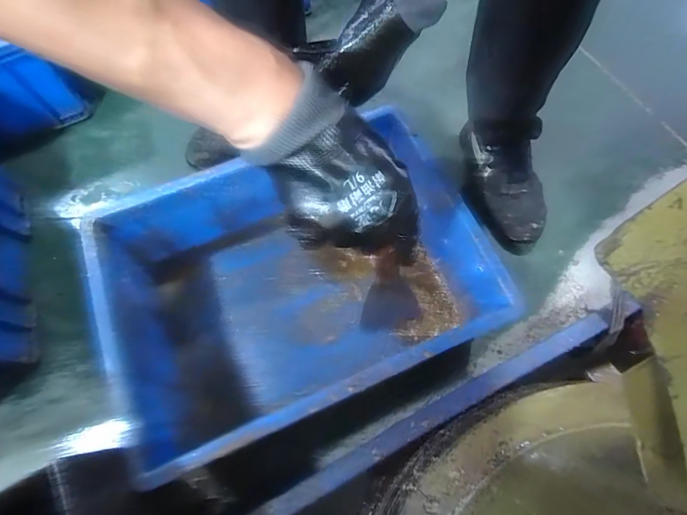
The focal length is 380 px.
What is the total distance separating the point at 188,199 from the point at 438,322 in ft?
1.392

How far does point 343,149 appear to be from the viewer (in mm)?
246

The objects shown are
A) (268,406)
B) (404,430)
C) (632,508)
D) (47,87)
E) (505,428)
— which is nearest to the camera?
(632,508)

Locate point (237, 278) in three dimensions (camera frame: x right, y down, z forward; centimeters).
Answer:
(-17.8, 3.6, 63.4)

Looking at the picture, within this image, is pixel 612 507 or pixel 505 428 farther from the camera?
pixel 505 428

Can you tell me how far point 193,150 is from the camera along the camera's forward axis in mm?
668

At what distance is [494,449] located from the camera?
393 mm

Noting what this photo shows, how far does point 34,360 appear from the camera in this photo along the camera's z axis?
0.575 m

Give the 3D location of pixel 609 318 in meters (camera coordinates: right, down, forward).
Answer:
(0.357, 0.082, 0.504)

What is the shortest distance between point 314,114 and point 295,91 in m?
0.018

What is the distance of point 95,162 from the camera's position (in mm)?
739

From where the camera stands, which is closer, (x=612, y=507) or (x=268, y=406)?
(x=612, y=507)

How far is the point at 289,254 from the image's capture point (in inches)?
25.79

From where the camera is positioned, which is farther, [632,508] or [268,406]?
[268,406]

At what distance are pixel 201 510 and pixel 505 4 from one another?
806 mm

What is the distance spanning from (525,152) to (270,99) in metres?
0.533

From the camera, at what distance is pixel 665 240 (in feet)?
0.532

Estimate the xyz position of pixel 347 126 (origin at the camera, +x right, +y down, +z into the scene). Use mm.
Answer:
(2, -86, 247)

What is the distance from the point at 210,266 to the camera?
638mm

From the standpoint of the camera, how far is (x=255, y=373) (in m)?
0.572

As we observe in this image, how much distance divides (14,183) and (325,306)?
0.596 meters

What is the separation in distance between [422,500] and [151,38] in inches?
17.39

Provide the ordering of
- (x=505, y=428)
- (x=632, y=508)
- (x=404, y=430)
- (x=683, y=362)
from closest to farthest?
(x=683, y=362) → (x=632, y=508) → (x=505, y=428) → (x=404, y=430)
